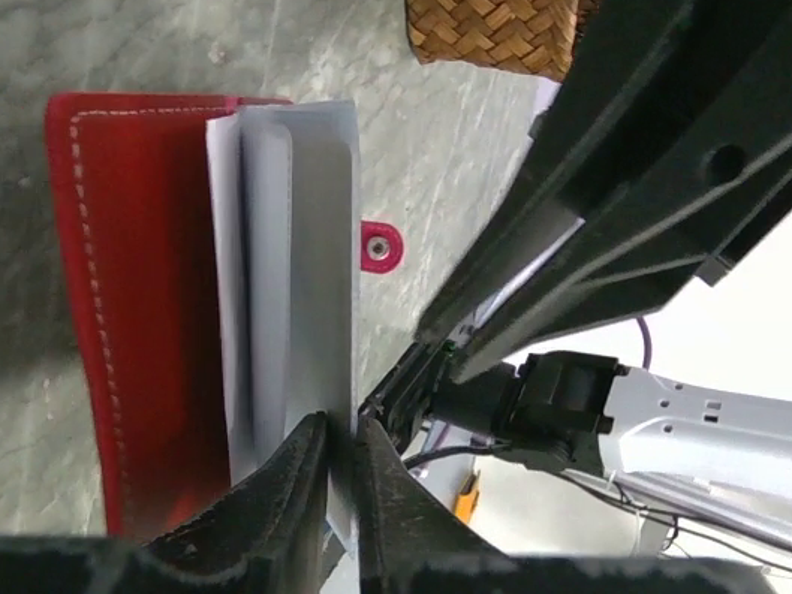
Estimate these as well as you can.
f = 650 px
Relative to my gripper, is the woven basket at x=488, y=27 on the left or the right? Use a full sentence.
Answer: From the hand's current position, the woven basket at x=488, y=27 is to the right.
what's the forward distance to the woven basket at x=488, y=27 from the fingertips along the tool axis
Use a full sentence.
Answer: The forward distance from the fingertips along the approach axis to the woven basket at x=488, y=27 is 0.214 m.
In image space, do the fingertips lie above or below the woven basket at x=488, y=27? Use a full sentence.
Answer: In the frame, the fingertips are below the woven basket at x=488, y=27.
